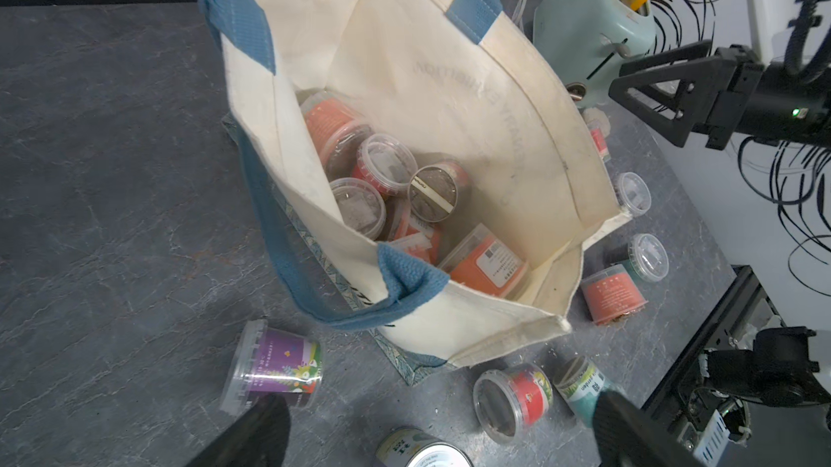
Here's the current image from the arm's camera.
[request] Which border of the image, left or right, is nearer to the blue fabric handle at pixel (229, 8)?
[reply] left
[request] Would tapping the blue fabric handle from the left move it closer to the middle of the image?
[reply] yes
